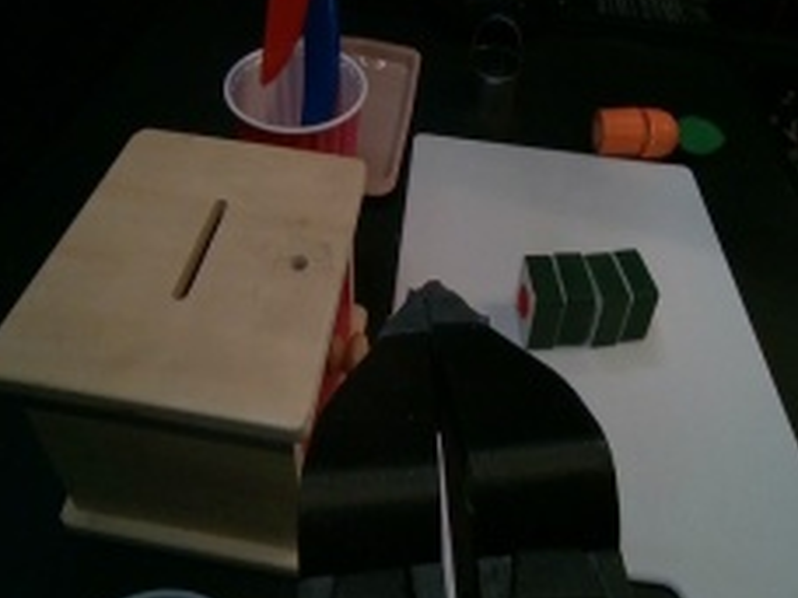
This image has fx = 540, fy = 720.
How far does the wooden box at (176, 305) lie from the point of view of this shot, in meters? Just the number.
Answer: 0.264
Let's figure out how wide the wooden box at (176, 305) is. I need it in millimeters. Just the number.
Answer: 155
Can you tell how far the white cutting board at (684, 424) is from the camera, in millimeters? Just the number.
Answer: 367
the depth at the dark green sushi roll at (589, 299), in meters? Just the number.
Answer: 0.368
